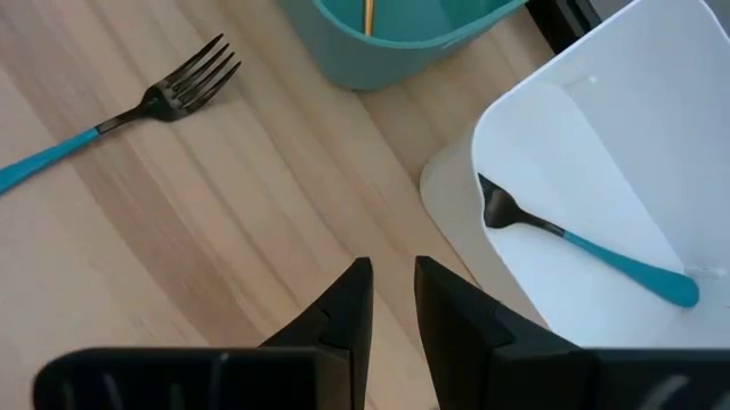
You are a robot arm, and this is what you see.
1. What is the projected distance from the fingertips to the white bin seen at <599, 141> along the approach direction (mm)?
about 142 mm
2. What is the projected distance from the fingertips to the teal bin seen at <424, 27> along the approach direction (mm)?
about 149 mm
3. What is the projected distance from the fingertips to the blue-handled utensil seen at <675, 288> along the approach direction (mm)?
about 107 mm
4. Does the extended centerline of the gripper come within 40 mm of the teal bin seen at <424, 27>?
no
5. Work out how much the end effector should move sideways and vertically to point at the blue-handled utensil seen at <675, 288>. [mm]
192 mm right and 77 mm down
6. Gripper needs to go left or right to reach the white bin seen at <599, 141>?
right
